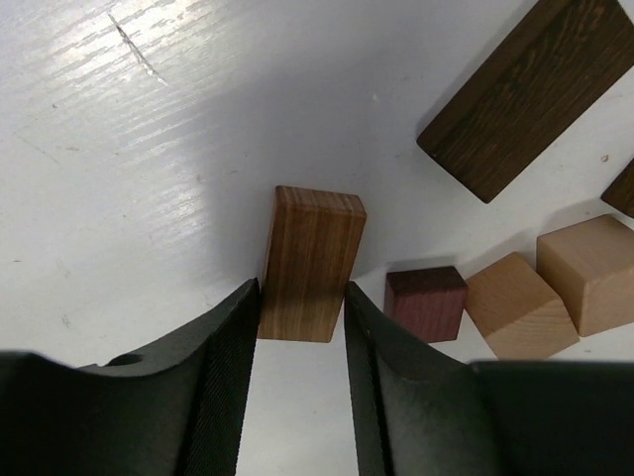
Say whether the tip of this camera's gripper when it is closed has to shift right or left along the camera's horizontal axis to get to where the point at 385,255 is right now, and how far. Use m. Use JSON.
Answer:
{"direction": "right", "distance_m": 0.033}

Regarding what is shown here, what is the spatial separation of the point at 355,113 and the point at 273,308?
0.07 m

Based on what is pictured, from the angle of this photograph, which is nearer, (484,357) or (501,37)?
(501,37)

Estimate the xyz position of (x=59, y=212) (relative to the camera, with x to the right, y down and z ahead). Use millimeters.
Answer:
(-85, -9, 128)

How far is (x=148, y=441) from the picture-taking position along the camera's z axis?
0.06 metres

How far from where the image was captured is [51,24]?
100mm

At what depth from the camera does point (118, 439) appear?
2.01 inches

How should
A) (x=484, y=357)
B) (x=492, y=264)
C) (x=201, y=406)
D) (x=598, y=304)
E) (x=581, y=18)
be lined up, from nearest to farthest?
1. (x=201, y=406)
2. (x=581, y=18)
3. (x=598, y=304)
4. (x=492, y=264)
5. (x=484, y=357)

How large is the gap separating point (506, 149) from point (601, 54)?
1.31 inches

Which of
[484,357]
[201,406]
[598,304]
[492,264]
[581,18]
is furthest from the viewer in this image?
[484,357]

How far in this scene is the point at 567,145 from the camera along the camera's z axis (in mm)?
135

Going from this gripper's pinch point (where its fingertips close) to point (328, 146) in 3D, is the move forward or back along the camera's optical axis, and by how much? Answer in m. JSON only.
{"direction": "back", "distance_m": 0.024}

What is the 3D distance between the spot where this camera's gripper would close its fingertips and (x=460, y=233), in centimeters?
6.5

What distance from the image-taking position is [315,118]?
0.395 ft

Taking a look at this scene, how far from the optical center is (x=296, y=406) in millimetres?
198

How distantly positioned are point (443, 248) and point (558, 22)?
0.08 meters

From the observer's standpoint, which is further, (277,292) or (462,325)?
(462,325)

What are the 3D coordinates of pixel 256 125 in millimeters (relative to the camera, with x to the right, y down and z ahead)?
(-18, -36, 120)

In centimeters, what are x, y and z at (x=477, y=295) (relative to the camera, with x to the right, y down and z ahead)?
(6.4, 2.2, 15.3)

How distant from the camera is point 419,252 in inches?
6.02

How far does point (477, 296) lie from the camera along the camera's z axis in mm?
152

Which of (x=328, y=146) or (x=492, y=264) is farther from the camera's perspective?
(x=492, y=264)

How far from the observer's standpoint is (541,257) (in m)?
0.15

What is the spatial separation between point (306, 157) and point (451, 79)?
0.05 m

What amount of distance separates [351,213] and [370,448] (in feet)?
0.24

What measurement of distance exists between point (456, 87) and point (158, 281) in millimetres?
124

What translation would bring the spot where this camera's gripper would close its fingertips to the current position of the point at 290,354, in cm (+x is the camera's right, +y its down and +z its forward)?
(-0.5, 3.4, 2.7)
